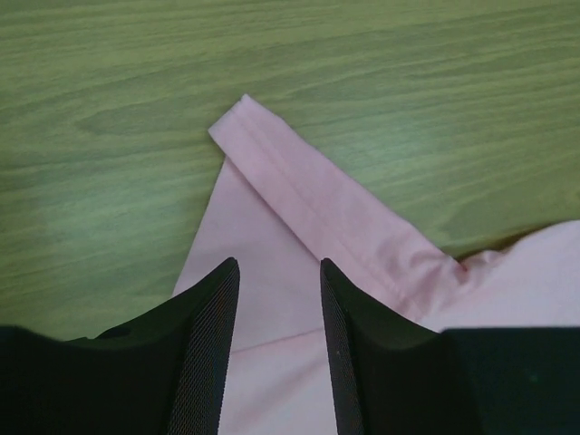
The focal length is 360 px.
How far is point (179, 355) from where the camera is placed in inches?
2.84

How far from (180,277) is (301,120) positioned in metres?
0.11

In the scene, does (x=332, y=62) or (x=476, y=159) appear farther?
(x=476, y=159)

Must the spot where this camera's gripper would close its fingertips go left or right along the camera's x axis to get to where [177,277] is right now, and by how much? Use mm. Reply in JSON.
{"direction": "left", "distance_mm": 60}

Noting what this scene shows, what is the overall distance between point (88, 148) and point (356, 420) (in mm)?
185

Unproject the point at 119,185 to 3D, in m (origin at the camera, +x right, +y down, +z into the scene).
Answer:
(-0.094, -0.020, 0.190)

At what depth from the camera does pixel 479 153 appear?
230 mm

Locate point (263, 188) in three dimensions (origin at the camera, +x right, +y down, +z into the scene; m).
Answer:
(-0.017, -0.019, 0.201)

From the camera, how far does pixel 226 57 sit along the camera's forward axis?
193mm

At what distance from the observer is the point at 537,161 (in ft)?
0.78

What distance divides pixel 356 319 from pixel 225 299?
0.162 ft

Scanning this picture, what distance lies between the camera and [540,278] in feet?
0.81

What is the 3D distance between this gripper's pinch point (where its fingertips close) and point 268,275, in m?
0.07

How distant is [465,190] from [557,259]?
0.09 metres

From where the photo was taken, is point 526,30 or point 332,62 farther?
point 526,30

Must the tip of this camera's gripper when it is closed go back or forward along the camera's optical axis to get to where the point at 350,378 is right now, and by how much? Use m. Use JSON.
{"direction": "back", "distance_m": 0.084}

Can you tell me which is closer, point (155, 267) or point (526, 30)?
point (155, 267)

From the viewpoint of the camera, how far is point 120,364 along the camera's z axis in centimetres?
4.8

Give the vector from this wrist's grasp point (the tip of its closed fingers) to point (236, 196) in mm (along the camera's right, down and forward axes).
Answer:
(-27, -31, 53)

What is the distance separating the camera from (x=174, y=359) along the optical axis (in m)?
0.07

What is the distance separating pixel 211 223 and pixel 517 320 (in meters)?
0.22

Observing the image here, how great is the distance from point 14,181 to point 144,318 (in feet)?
0.49

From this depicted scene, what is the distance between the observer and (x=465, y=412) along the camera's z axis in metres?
0.03

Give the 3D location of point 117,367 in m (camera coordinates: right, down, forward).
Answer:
(-0.024, 0.020, 0.048)

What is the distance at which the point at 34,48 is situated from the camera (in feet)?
0.57
